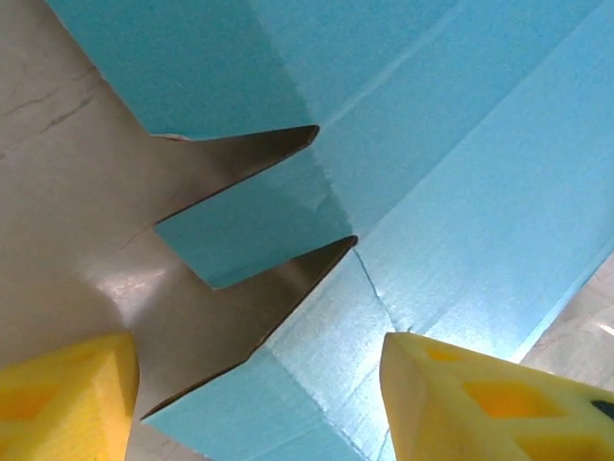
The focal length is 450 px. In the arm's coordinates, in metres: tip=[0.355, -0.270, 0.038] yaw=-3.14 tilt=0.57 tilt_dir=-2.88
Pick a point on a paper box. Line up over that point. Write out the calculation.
Paper box: pixel (451, 45)
Spot straight below the gripper: (219, 315)
Error right in the image ≈ 0.054 m
Error up in the image ≈ 0.061 m
Image right, in the arm's axes = (cos(yaw), sin(yaw)) = (cos(-3.14), sin(-3.14)) = (-1.000, -0.002)
Image up, in the arm's axes = (-sin(yaw), cos(yaw)) = (0.002, -1.000)
Move = error right × image right + error up × image up = 0.054 × (-1.000, -0.002) + 0.061 × (0.002, -1.000) = (-0.054, -0.061) m
New position = tip + move = (0.355, -0.270) + (-0.054, -0.061) = (0.301, -0.331) m
Distance to move = √((-0.054)² + (-0.061)²) = 0.081 m
Lined up before the move (within 0.02 m)? 0.081 ≥ 0.02, so no
